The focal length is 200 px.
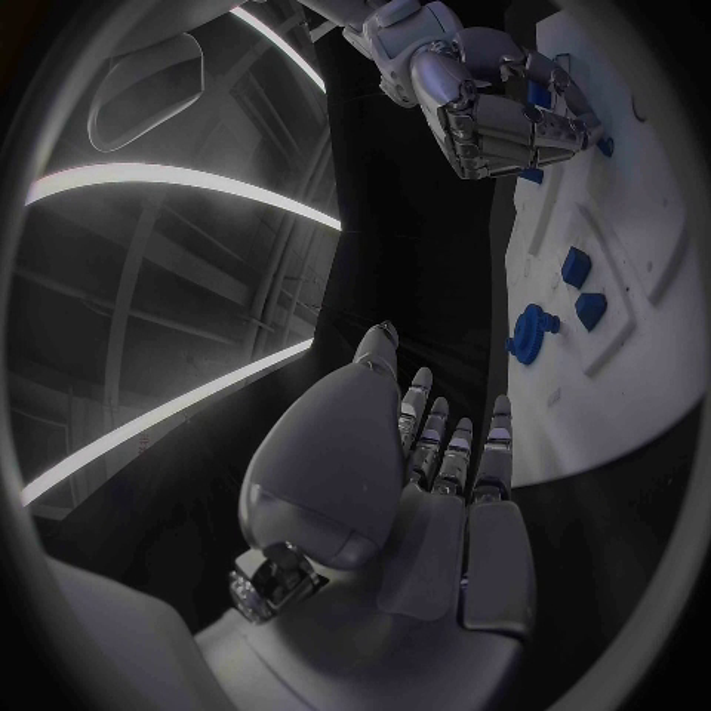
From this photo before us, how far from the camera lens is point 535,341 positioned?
0.141 m

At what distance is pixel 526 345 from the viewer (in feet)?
0.508
